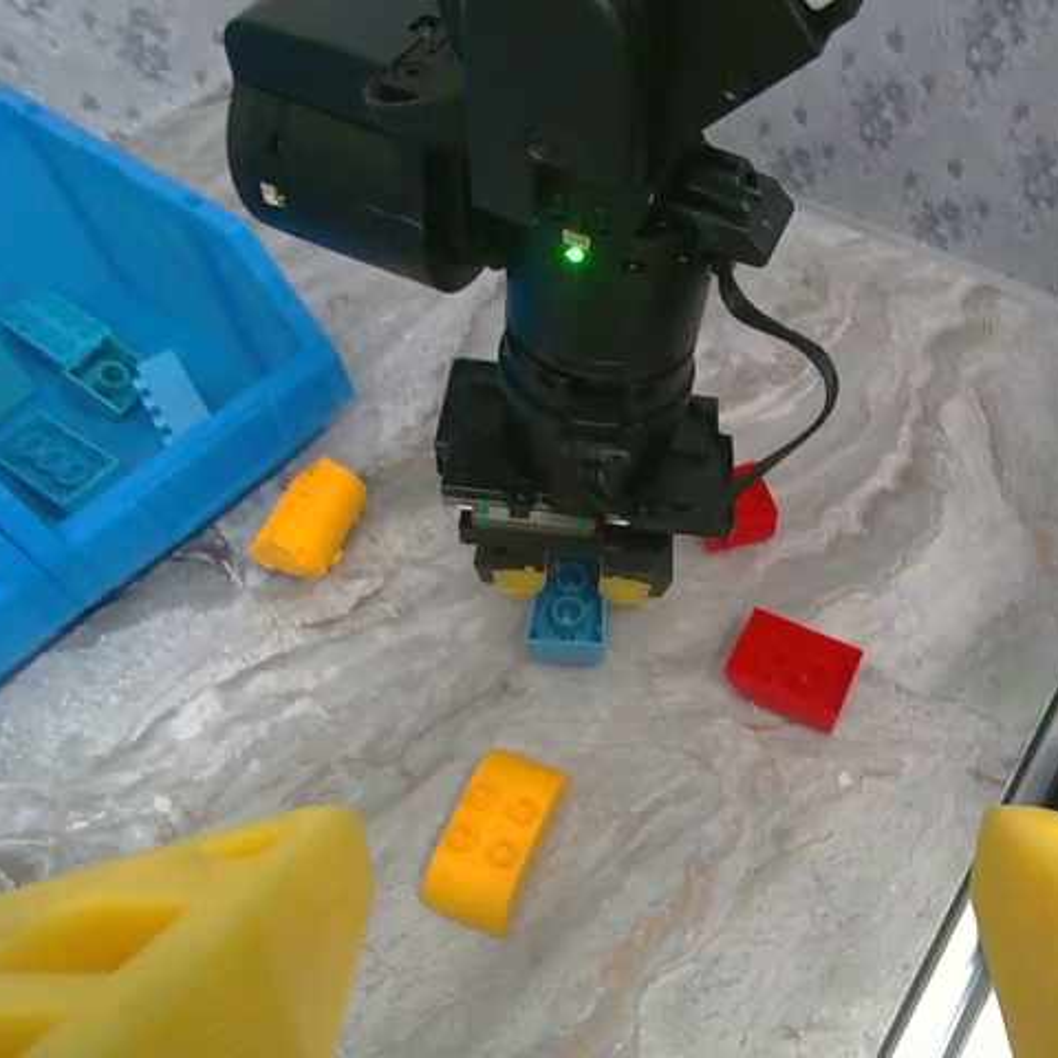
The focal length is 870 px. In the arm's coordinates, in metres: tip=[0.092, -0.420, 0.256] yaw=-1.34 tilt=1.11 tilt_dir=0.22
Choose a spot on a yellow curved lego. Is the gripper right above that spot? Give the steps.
Yellow curved lego: at (494, 834)
Going straight down, the gripper lands: below the picture
Offset right in the picture ≈ -0.062 m
Offset up in the picture ≈ 0.074 m
Picture right, in the arm's axes = (cos(yaw), sin(yaw)) = (cos(-1.34), sin(-1.34)) = (0.229, -0.973)
Picture up, in the arm's axes = (-sin(yaw), cos(yaw)) = (0.973, 0.229)
Move = offset right × picture right + offset up × picture up = -0.062 × (0.229, -0.973) + 0.074 × (0.973, 0.229) = (0.058, 0.077) m
New position = tip + move = (0.092, -0.420) + (0.058, 0.077) = (0.150, -0.343) m
Distance to move = √(0.058² + 0.077²) = 0.096 m
Lined up (within 0.02 m)? 0.096 ≥ 0.02, so no
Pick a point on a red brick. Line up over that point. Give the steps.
Red brick: at (794, 664)
Going straight down, the gripper lands: below the picture
Offset right in the picture ≈ 0.050 m
Offset up in the picture ≈ 0.138 m
Picture right, in the arm's axes = (cos(yaw), sin(yaw)) = (cos(-1.34), sin(-1.34)) = (0.229, -0.973)
Picture up, in the arm's axes = (-sin(yaw), cos(yaw)) = (0.973, 0.229)
Move = offset right × picture right + offset up × picture up = 0.050 × (0.229, -0.973) + 0.138 × (0.973, 0.229) = (0.146, -0.017) m
New position = tip + move = (0.092, -0.420) + (0.146, -0.017) = (0.238, -0.437) m
Distance to move = √(0.146² + (-0.017)²) = 0.147 m
Lined up already (within 0.02 m)? 0.147 ≥ 0.02, so no
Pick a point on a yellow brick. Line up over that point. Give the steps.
Yellow brick: at (309, 519)
Going straight down, the gripper lands: below the picture
Offset right in the picture ≈ -0.156 m
Offset up in the picture ≈ 0.205 m
Picture right, in the arm's axes = (cos(yaw), sin(yaw)) = (cos(-1.34), sin(-1.34)) = (0.229, -0.973)
Picture up, in the arm's axes = (-sin(yaw), cos(yaw)) = (0.973, 0.229)
Move = offset right × picture right + offset up × picture up = -0.156 × (0.229, -0.973) + 0.205 × (0.973, 0.229) = (0.164, 0.199) m
New position = tip + move = (0.092, -0.420) + (0.164, 0.199) = (0.256, -0.221) m
Distance to move = √(0.164² + 0.199²) = 0.258 m
Lined up already (within 0.02 m)? 0.258 ≥ 0.02, so no
